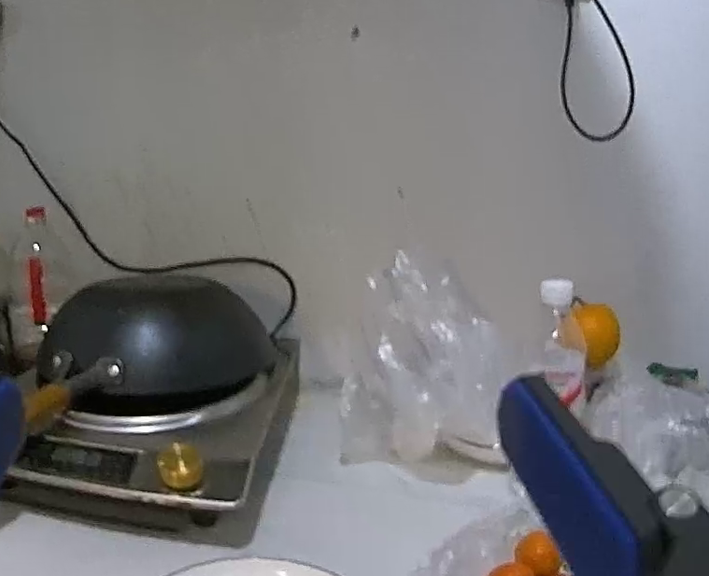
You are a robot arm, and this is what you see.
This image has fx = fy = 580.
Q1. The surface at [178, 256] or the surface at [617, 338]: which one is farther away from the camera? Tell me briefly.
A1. Looks like the surface at [178, 256].

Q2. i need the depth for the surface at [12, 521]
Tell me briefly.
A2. Depth: 45.7 centimeters.

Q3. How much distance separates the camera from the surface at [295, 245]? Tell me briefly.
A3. That's 85.4 centimeters.

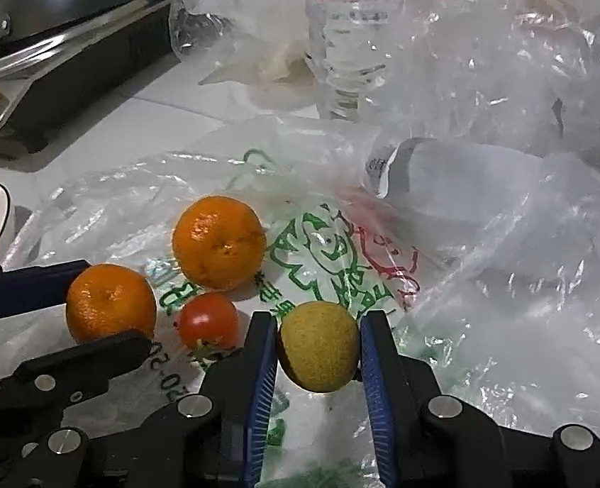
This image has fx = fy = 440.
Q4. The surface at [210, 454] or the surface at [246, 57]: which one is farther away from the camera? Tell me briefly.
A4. Looks like the surface at [246, 57].

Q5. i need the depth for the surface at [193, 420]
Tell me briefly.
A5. Depth: 7.8 centimeters.

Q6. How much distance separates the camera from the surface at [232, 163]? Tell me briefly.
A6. That's 23.7 centimeters.

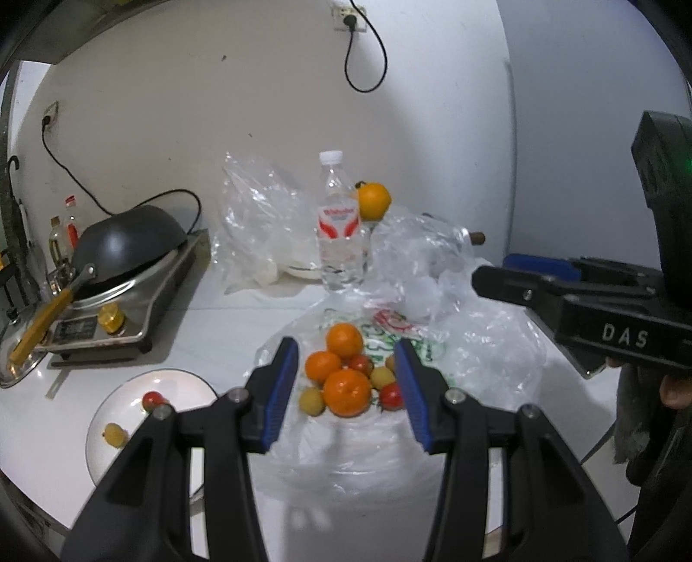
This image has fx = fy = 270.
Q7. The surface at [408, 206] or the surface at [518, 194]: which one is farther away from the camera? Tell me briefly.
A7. Looks like the surface at [408, 206].

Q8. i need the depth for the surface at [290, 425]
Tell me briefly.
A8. Depth: 21.2 centimeters.

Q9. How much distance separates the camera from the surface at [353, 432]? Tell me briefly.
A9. That's 21.4 centimeters.

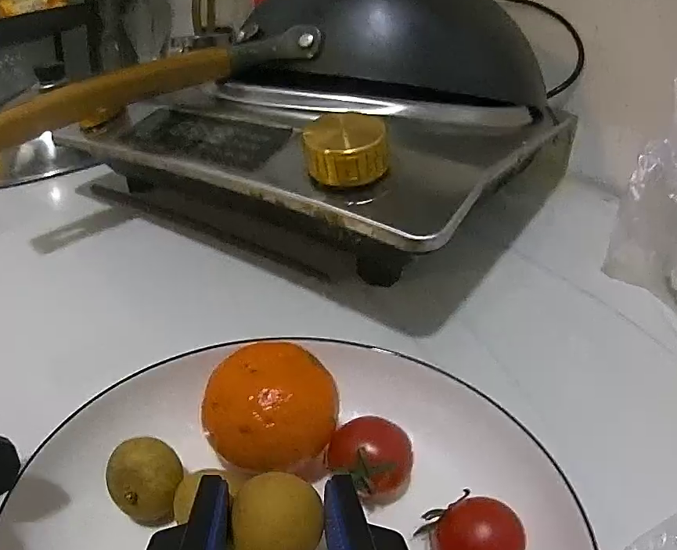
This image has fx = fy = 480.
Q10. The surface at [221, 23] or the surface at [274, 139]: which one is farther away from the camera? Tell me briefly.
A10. Looks like the surface at [221, 23].

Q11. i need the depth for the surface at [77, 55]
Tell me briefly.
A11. Depth: 87.7 centimeters.

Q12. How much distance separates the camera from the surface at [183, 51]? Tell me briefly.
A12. That's 57.3 centimeters.

